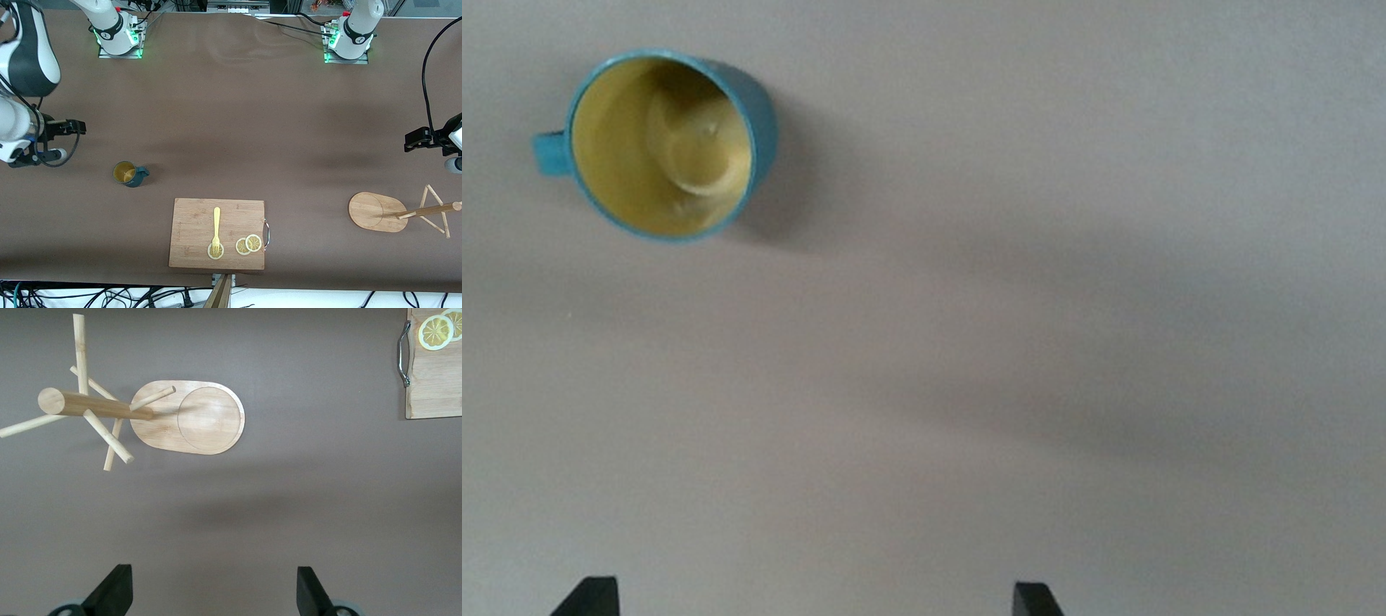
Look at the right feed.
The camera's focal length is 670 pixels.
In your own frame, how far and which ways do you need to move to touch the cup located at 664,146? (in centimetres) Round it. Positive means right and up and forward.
[-10, 15, 23]
